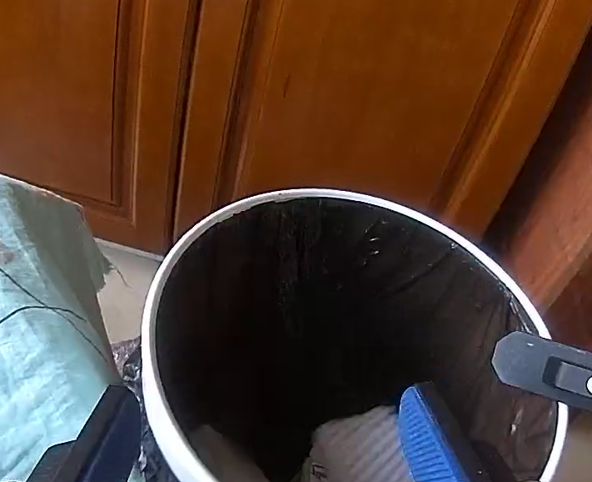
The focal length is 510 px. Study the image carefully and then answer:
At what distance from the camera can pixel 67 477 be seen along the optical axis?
81 millimetres

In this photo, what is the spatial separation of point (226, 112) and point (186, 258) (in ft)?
1.476

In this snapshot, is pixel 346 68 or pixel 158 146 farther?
pixel 158 146

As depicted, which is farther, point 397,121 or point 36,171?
point 36,171

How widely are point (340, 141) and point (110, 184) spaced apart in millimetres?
357

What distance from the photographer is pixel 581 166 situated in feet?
2.211

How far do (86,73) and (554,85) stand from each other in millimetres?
604

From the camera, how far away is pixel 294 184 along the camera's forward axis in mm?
716

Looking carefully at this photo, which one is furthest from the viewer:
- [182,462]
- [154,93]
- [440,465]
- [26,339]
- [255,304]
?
[154,93]

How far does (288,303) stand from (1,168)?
2.285 feet

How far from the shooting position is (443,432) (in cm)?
9.8

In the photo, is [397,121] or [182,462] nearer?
[182,462]

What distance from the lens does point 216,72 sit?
2.012 ft

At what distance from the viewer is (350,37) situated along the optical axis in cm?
56.7

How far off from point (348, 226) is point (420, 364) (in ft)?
0.309

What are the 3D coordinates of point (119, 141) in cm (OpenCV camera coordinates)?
(-25.0, -14.4, 70.0)

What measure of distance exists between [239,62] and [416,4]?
8.75 inches

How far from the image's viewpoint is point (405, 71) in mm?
585

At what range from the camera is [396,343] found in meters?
0.305

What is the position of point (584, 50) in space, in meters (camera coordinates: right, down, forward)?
(0.422, -0.280, 0.636)

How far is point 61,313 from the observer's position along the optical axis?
23.9cm

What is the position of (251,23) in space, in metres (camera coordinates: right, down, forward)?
(-0.050, -0.255, 0.570)

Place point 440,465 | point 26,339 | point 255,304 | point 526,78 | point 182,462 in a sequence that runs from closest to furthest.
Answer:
point 440,465 < point 182,462 < point 26,339 < point 255,304 < point 526,78
